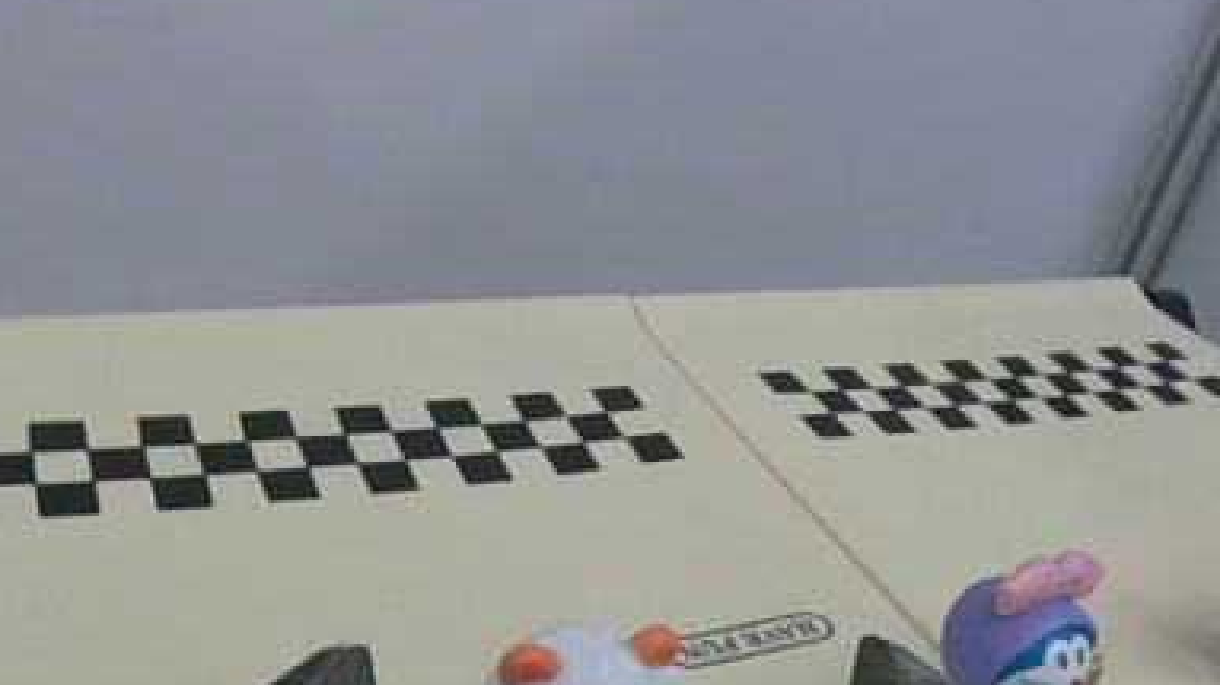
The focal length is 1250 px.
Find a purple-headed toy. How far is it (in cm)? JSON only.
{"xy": [1024, 657], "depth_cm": 22.6}
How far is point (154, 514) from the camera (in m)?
0.28
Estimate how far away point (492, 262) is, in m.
0.63
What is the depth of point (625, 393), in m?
0.36
